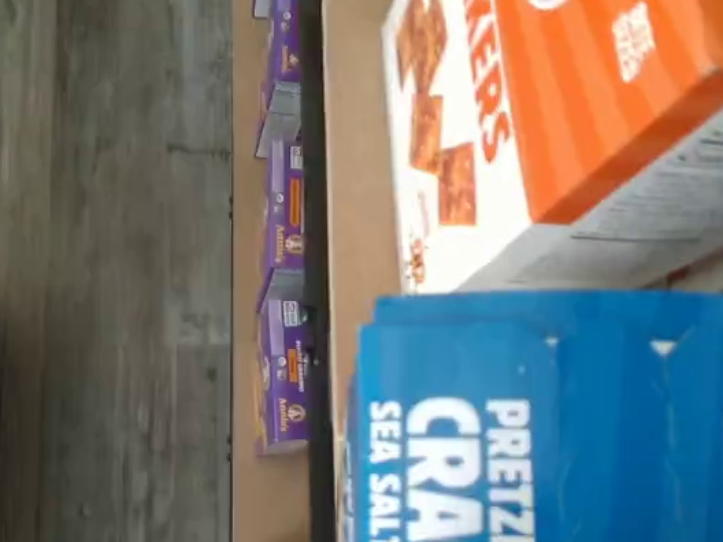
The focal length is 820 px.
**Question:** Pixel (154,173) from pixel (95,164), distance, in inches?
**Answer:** 2.9

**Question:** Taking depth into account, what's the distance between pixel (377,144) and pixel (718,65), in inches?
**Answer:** 8.9

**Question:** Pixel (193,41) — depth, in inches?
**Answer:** 46.0

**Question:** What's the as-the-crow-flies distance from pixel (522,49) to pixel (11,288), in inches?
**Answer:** 36.6

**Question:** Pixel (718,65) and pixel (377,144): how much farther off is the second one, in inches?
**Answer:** 8.6

